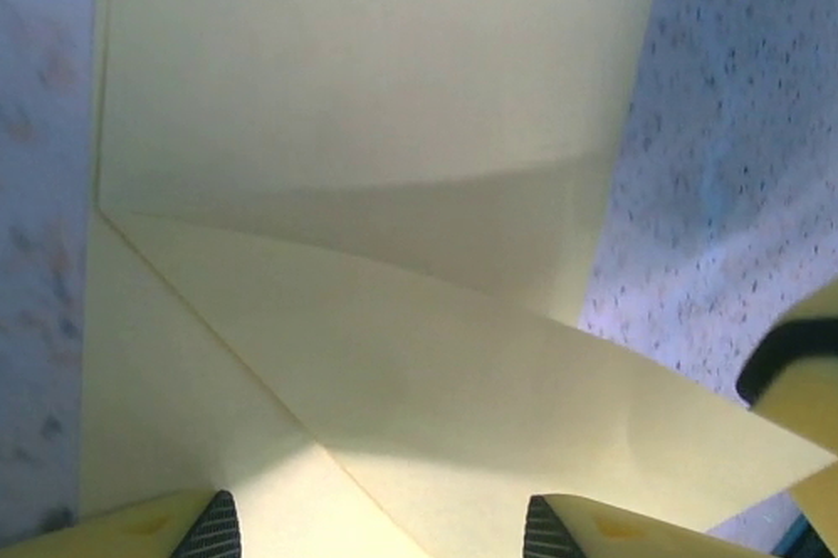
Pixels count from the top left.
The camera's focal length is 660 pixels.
**Question:** To get the tool pointing straight at the paper near (370, 136), which way do I go and by how much? Round it. Reply in plain English.
**Answer:** Translate 0 centimetres to the left and 5 centimetres up.

**Question:** For this image, determine the depth of the paper near (370, 136). Round it. Reply in plain English.
**Answer:** I'd say 9 centimetres.

